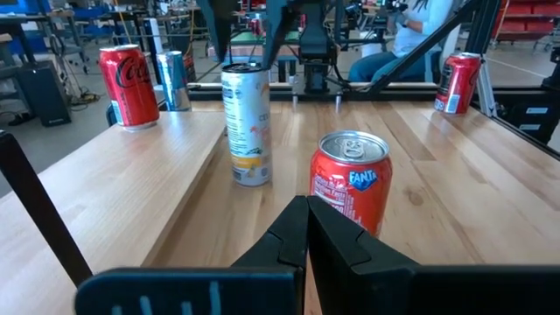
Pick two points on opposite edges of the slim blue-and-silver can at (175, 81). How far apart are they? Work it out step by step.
Real size ~ 5.1 cm
Edges: (162, 84), (186, 79)
Size in pixels = sqrt((186 - 162)**2 + (84 - 79)**2) = 25 px
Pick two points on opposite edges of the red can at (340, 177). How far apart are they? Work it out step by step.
Real size ~ 6.1 cm
Edges: (311, 171), (388, 188)
Size in pixels = sqrt((388 - 311)**2 + (188 - 171)**2) = 79 px
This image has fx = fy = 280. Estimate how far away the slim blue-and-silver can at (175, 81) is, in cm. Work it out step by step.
Depth = focal length * real size / size in pixels = 280 * 5.1 / 25 = 57.1 cm
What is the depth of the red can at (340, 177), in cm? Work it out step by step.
Depth = focal length * real size / size in pixels = 280 * 6.1 / 79 = 21.6 cm
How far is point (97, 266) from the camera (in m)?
0.218
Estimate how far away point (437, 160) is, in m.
0.449
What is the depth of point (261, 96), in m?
0.341
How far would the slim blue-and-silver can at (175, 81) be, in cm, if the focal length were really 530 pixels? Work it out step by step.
Depth = focal length * real size / size in pixels = 530 * 5.1 / 25 = 108.1 cm
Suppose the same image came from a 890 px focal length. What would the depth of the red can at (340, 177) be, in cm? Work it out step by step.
Depth = focal length * real size / size in pixels = 890 * 6.1 / 79 = 68.7 cm
